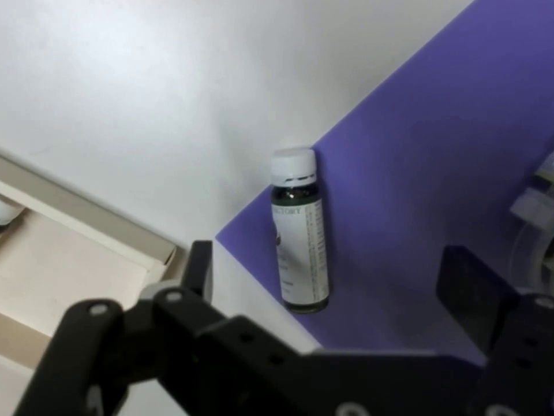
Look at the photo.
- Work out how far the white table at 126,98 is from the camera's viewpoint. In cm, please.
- The depth is 20.3 cm.
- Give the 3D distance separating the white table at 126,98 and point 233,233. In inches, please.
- That's roughly 3.4 in.
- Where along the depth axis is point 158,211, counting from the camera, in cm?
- Point 158,211 sits about 21.8 cm away.
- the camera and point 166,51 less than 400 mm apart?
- Yes
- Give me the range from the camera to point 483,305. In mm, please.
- Somewhere near 136 mm.
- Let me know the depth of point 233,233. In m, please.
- The camera is 0.222 m from point 233,233.
